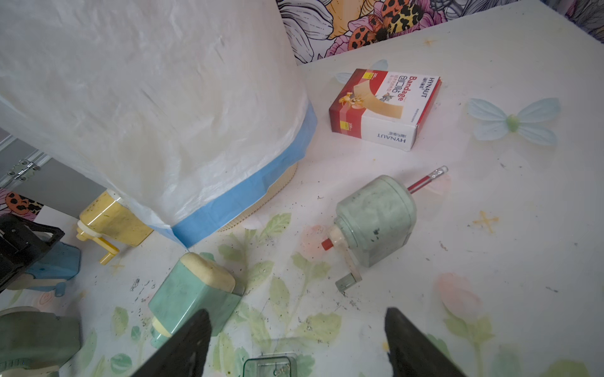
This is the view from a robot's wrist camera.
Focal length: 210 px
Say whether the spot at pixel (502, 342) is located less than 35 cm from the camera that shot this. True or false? true
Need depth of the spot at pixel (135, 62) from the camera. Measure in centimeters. about 12.1 cm
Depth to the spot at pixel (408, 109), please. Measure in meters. about 0.292 m
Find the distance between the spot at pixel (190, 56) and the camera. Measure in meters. about 0.132 m
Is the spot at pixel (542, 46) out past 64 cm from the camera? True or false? false
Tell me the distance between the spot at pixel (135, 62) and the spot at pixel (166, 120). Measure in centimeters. about 3.3 cm
